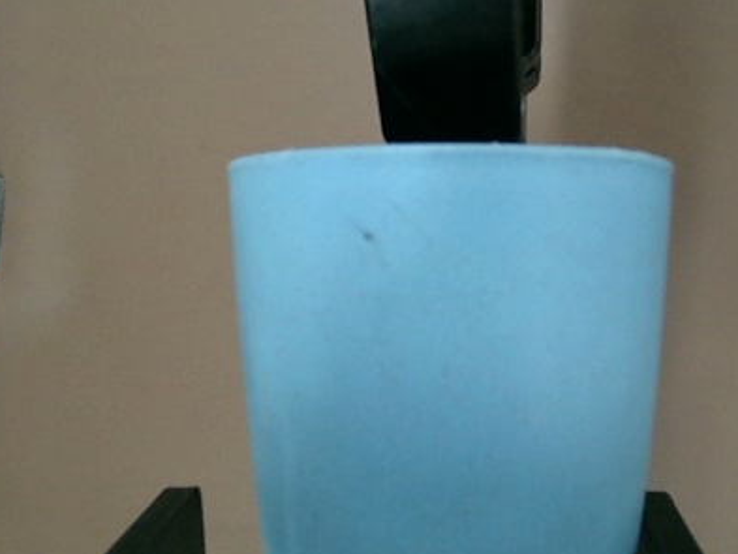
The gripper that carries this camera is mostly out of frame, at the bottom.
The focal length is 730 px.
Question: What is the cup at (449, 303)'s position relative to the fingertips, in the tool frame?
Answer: right by 0.3 inches, up by 2.4 inches, back by 2.1 inches

